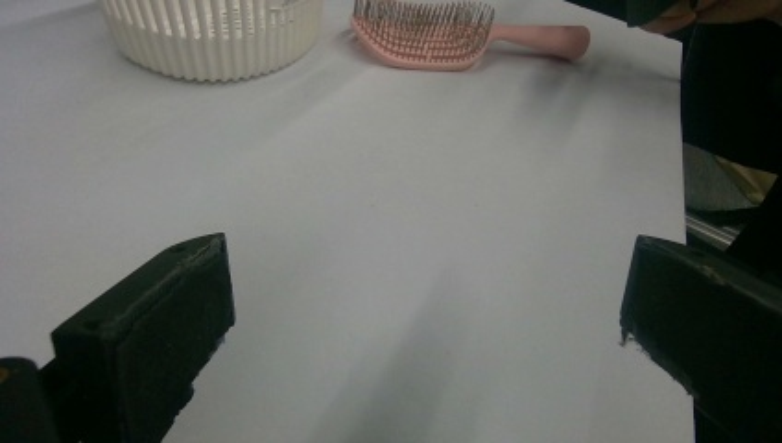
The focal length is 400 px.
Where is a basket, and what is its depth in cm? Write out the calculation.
Pixel: (205, 41)
Edges: (115, 40), (314, 40)
Size in the image = 314 - 115 = 199 px
Physical size ≈ 12.9 cm
Distance = focal length × physical size / size in the image = 400 × 12.9 / 199 = 25.9 cm
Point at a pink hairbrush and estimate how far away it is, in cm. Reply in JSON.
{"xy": [430, 37], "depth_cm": 34.0}
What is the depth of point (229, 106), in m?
0.256
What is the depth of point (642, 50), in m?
0.434
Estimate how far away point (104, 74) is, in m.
0.256
